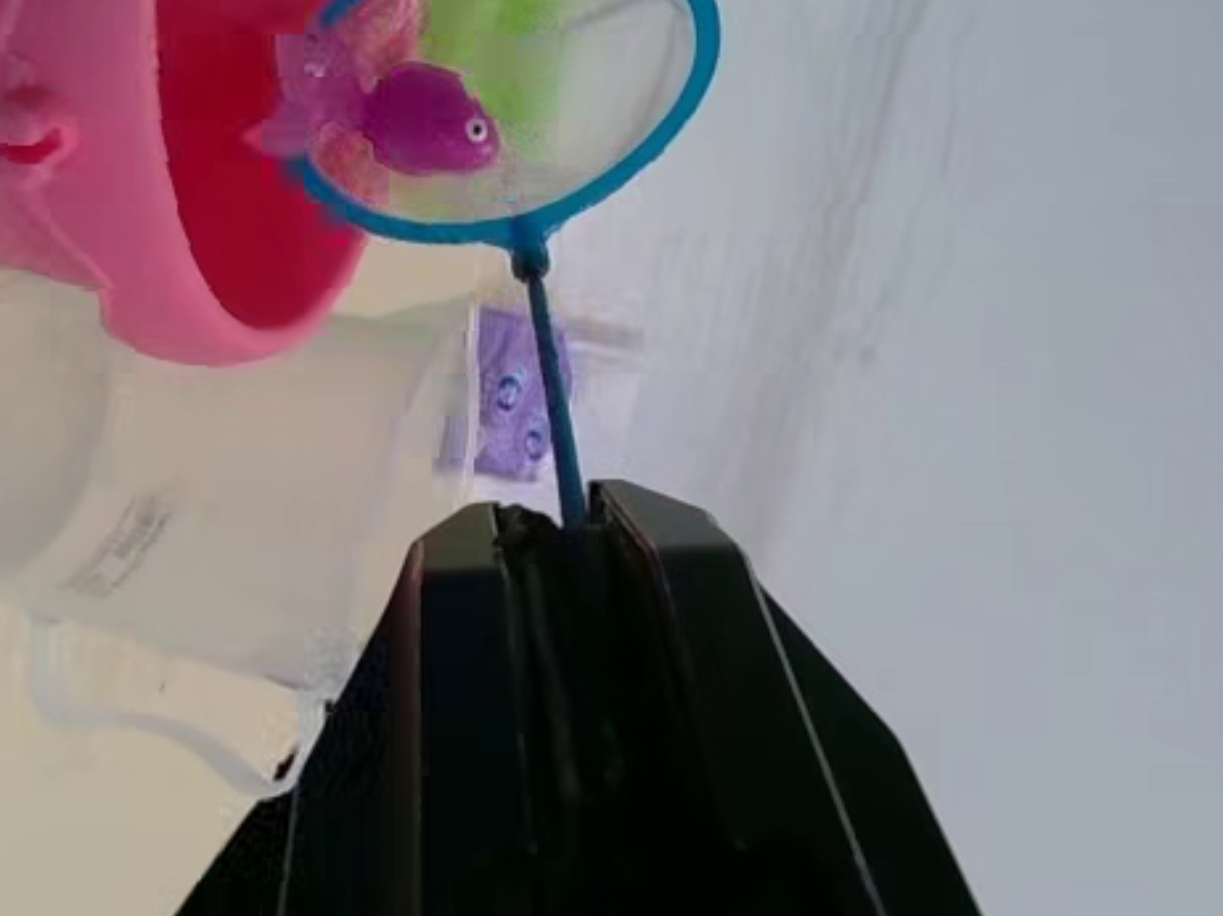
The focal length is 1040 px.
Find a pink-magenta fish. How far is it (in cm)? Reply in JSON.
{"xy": [416, 117], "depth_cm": 17.2}
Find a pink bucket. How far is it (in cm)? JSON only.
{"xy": [6, 64], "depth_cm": 11.4}
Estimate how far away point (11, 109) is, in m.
0.118
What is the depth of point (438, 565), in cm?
7.4
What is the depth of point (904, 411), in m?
0.670
